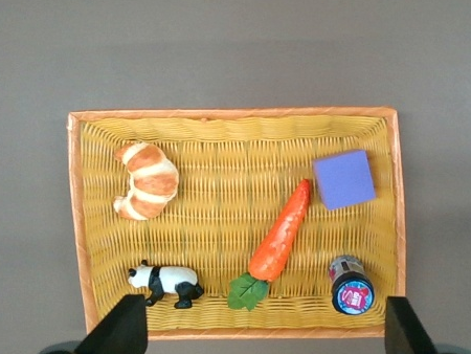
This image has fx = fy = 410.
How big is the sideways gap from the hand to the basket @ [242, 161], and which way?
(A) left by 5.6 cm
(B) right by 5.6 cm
(A) left by 5.6 cm
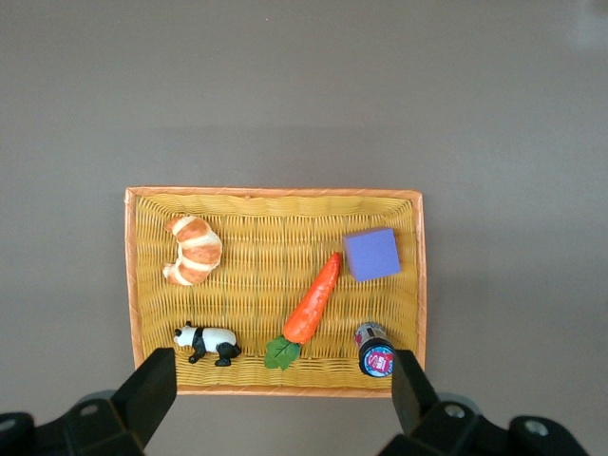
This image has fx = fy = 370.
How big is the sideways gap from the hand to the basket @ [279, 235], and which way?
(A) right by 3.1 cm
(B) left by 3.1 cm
(B) left by 3.1 cm
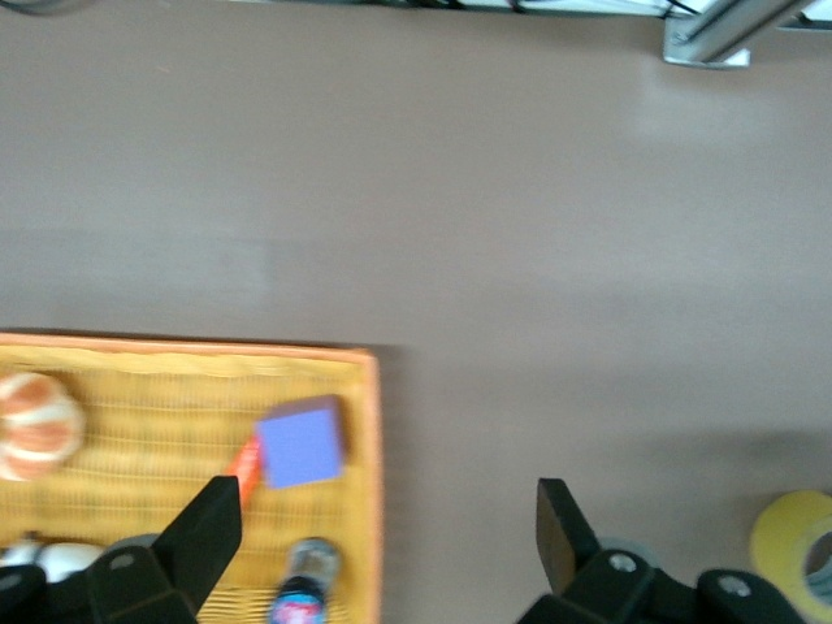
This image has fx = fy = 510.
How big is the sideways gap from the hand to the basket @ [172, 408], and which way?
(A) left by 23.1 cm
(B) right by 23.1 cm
(A) left by 23.1 cm
